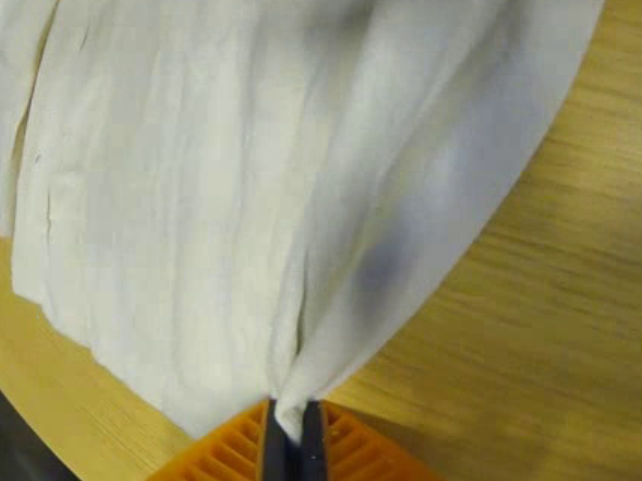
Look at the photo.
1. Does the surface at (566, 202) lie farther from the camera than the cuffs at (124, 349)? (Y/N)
N
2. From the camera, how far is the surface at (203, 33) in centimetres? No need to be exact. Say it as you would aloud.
fifteen centimetres
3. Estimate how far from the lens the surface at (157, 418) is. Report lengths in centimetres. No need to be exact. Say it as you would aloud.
eighteen centimetres
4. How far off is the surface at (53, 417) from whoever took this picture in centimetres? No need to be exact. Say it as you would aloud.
twenty-four centimetres
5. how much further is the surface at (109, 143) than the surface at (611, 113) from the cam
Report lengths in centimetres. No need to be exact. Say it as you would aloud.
nine centimetres
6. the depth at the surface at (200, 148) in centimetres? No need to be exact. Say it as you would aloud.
fifteen centimetres
